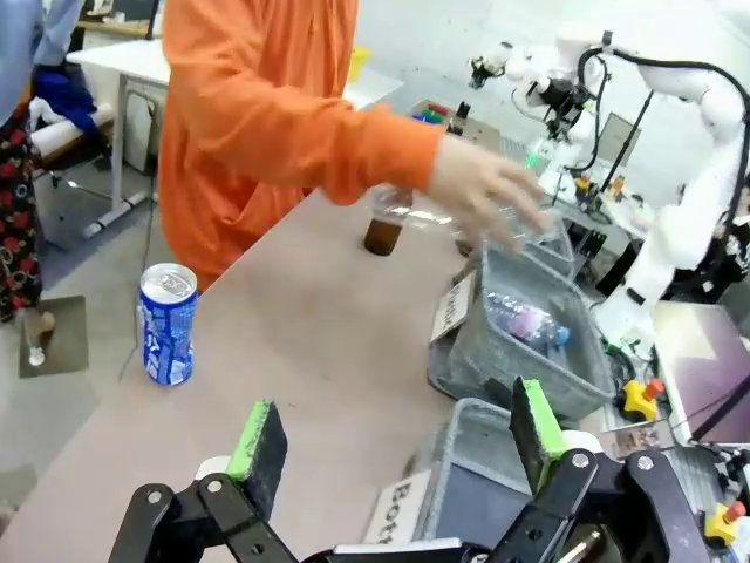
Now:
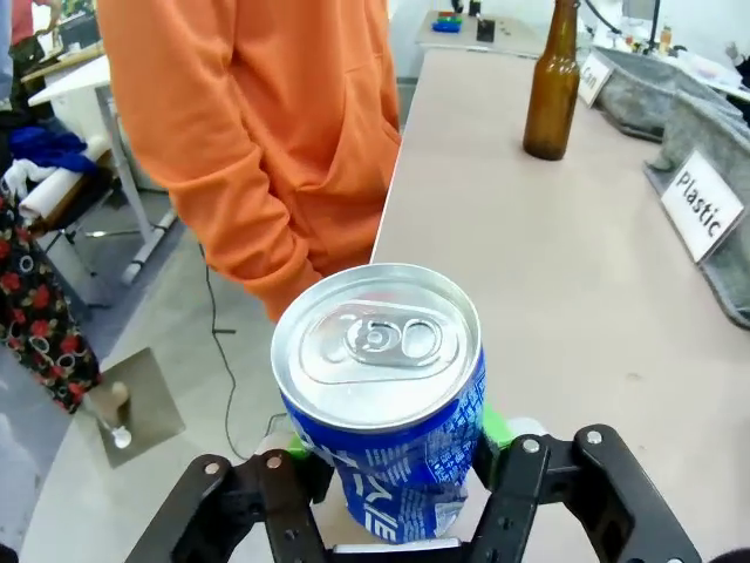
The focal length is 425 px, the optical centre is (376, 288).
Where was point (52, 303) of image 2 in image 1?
[27, 228]
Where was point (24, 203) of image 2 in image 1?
[30, 136]
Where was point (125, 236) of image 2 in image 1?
[99, 198]
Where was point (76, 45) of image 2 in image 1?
[122, 15]
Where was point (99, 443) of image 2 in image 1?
[16, 354]
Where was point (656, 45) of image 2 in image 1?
[609, 187]
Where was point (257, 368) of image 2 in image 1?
hidden
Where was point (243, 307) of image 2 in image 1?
hidden
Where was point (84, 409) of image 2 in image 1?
[14, 324]
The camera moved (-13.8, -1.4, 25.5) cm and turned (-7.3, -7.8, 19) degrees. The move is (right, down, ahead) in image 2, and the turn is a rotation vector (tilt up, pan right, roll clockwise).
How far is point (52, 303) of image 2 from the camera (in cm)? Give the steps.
In image 1: (27, 228)
Lens distortion: too large to triangulate
Estimated depth ≈ 78.6 cm
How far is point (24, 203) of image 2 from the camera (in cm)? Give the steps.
In image 1: (30, 136)
Lens distortion: too large to triangulate
Estimated depth ≈ 108.8 cm
